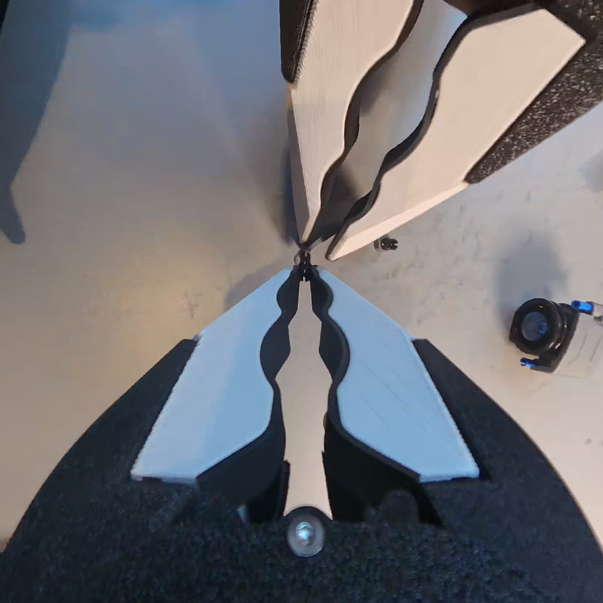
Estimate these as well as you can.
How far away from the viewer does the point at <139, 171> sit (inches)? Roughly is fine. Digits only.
6

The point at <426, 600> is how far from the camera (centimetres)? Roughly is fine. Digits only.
4

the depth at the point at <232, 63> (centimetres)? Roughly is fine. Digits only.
16

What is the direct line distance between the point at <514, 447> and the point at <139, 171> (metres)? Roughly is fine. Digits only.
0.17

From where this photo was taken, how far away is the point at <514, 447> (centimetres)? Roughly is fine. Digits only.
7

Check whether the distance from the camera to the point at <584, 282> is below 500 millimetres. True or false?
True

